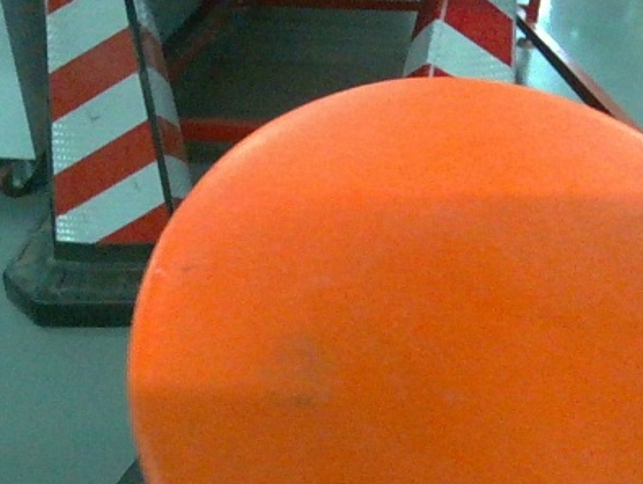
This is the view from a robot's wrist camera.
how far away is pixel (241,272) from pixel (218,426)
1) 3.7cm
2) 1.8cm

2)

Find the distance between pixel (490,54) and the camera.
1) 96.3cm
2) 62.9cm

1)

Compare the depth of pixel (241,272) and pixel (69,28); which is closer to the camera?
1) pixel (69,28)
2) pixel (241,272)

2)

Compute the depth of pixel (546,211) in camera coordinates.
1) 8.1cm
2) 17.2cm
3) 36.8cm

1)

